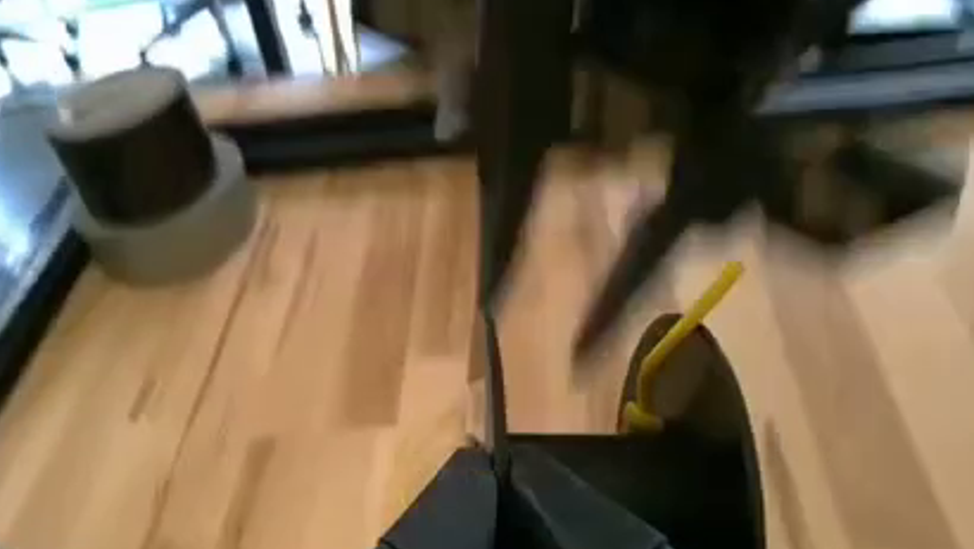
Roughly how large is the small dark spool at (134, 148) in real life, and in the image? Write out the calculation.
True span ≈ 11.4 cm
Opposite edges: (102, 78), (165, 217)
Span in pixels = √((165 - 102)² + (217 - 78)²) = 153 px
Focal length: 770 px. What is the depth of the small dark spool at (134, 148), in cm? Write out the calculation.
Distance from the camera = focal length × true span / span in pixels = 770 × 11.4 / 153 = 57.4 cm
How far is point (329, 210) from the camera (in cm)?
64.4
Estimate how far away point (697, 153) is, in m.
0.223
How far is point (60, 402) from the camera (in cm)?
52.7
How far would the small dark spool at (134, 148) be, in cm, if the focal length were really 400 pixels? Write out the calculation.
Distance from the camera = focal length × true span / span in pixels = 400 × 11.4 / 153 = 29.8 cm
